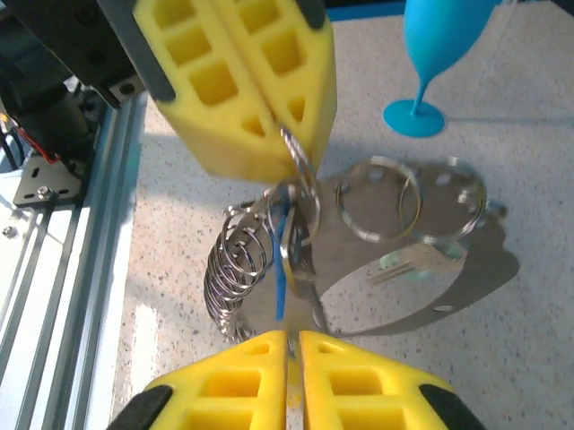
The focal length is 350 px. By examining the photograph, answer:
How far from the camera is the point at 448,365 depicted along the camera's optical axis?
265mm

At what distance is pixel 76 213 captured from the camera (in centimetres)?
36.1

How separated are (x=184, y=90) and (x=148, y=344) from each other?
0.25 metres

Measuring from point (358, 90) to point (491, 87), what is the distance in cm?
18.2

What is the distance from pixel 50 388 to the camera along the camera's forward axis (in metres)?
0.26

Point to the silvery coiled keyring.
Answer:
(235, 270)

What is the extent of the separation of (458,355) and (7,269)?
40.0 cm

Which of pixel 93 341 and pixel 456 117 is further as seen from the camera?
pixel 456 117

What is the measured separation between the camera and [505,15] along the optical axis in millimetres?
600

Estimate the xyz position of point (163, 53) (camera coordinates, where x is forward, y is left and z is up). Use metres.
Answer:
(0.089, 0.032, 0.042)

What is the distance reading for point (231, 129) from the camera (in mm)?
87

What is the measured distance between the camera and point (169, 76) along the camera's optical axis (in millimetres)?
89

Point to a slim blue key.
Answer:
[280, 270]

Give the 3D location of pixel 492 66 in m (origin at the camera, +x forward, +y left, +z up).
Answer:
(0.505, -0.297, 0.221)

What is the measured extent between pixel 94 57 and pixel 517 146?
0.44m

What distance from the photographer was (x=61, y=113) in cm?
36.0

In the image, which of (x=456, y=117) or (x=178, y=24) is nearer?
(x=178, y=24)

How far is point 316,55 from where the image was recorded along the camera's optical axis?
9.0cm

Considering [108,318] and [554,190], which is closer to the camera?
[108,318]
